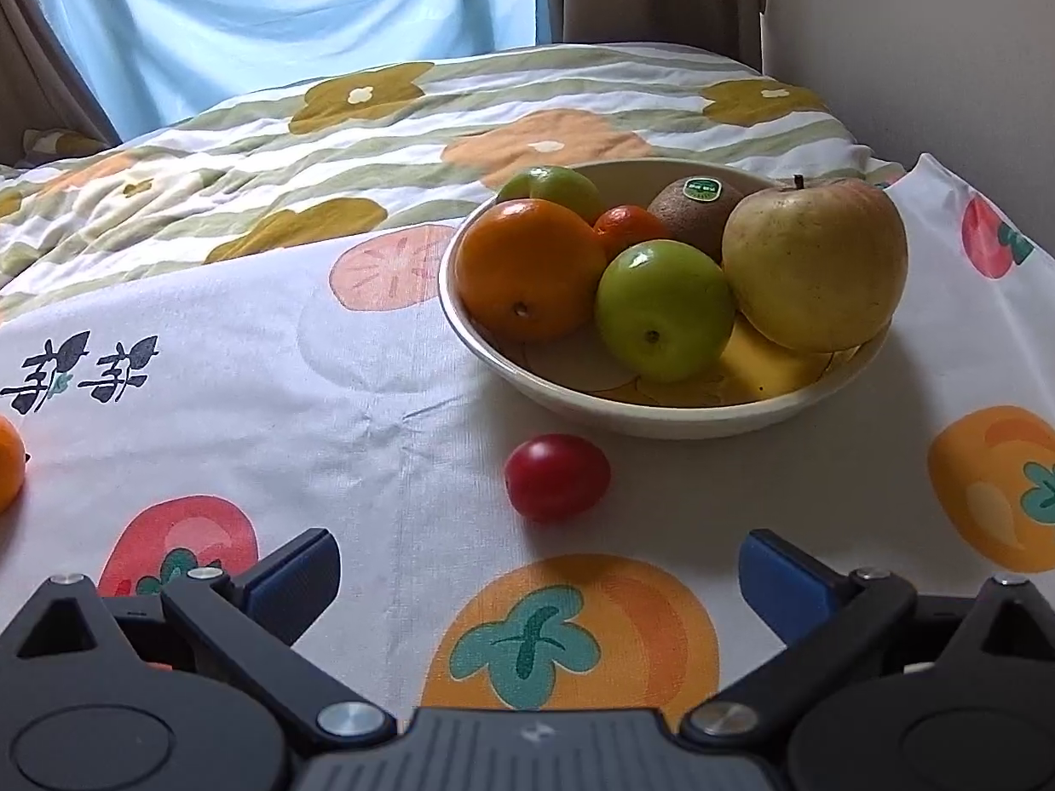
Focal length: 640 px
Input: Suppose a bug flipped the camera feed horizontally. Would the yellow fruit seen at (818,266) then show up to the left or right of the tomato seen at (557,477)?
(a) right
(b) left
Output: b
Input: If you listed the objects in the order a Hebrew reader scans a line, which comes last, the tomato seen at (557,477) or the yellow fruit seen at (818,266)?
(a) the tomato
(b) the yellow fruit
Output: a
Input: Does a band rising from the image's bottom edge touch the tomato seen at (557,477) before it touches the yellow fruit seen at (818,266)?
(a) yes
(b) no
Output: a
